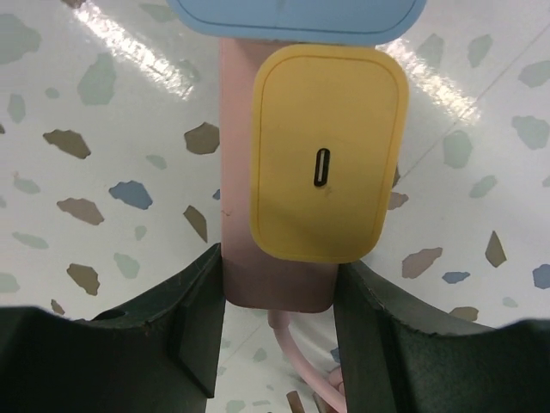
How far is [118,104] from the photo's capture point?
0.13 metres

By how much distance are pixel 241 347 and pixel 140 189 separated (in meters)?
0.10

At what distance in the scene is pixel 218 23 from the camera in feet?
0.24

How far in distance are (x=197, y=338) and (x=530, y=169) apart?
136 mm

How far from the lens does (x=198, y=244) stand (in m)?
0.16

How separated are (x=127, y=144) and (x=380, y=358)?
12.2cm

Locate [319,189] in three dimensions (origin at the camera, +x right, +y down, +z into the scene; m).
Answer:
(0.010, -0.006, 0.091)

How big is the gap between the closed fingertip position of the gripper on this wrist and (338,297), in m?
0.04

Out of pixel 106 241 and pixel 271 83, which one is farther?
pixel 106 241

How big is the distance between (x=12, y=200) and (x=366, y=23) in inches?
6.56

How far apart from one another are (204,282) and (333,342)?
101 millimetres

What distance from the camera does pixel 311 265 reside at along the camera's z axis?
0.416ft

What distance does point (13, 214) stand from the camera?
0.16 metres

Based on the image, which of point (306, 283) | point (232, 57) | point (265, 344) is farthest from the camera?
point (265, 344)

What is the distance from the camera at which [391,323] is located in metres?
0.07

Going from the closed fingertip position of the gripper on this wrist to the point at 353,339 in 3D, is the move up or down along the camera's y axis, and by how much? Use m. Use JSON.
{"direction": "down", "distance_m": 0.019}

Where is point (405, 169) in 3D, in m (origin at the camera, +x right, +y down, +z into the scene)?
(0.049, -0.017, 0.133)

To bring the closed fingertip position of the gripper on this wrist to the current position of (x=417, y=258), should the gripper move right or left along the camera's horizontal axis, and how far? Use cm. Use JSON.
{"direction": "right", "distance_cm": 6.2}

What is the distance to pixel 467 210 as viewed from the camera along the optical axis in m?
0.14

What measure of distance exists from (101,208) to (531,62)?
0.18m

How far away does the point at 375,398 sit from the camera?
3.03 inches

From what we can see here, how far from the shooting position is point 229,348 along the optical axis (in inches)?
7.20

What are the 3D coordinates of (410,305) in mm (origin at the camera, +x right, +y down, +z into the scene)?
(31, 23, 82)

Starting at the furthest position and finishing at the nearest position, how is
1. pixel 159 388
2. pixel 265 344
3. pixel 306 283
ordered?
pixel 265 344 > pixel 306 283 > pixel 159 388

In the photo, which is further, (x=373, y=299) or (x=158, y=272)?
(x=158, y=272)

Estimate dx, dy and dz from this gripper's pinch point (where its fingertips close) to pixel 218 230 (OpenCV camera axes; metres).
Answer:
(-0.027, -0.010, 0.002)
